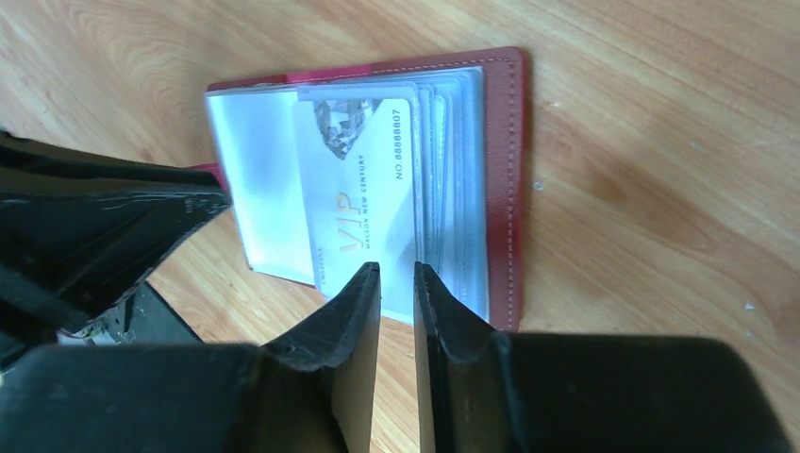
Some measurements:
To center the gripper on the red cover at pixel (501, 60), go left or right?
Right
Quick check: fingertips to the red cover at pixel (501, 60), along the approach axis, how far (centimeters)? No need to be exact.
4 centimeters
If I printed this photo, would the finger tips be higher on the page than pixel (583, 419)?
Yes
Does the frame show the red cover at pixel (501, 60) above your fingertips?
Yes
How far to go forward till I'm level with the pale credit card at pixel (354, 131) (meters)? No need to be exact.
0.04 meters
